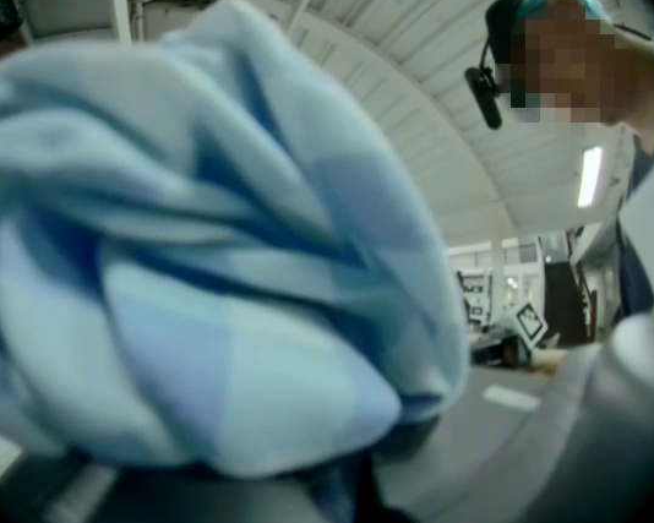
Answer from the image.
### Find the distance between the point at (419, 156) and the camera.
1.88 meters

### Looking from the camera, how much further away is the point at (452, 129) than the point at (440, 99)?
0.18 meters

### How much farther away does the point at (450, 223) sit than the point at (478, 186)?
1.24 meters

